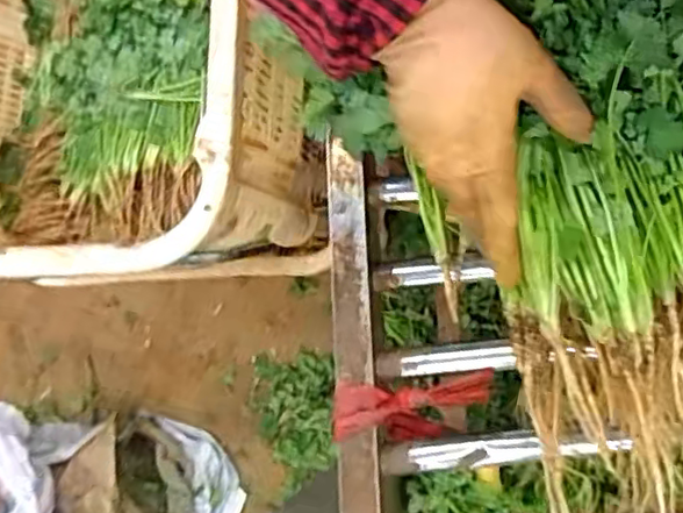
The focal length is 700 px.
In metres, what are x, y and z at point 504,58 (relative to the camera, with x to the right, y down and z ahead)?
(0.080, -0.098, 0.329)

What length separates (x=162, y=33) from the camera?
0.943 m

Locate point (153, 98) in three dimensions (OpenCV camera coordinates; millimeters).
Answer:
(-221, -204, 939)

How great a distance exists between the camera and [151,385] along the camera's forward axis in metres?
1.466

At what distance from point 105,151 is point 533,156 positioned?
70.9cm

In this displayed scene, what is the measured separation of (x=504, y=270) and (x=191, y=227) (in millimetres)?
320

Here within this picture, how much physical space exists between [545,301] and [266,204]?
0.472 m

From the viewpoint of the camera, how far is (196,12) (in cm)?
94.2

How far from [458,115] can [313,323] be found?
105.4 centimetres

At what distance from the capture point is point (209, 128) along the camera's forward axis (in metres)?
0.630

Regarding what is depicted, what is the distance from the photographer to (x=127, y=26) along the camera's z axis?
3.170ft

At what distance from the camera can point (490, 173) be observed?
0.349 metres

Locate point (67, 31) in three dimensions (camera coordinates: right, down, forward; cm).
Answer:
(-36.7, -32.4, 107.5)

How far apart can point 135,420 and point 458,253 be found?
1.125m

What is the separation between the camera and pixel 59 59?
1.064 metres

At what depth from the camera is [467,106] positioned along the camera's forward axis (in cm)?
33.3

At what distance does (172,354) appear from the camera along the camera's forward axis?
57.80 inches
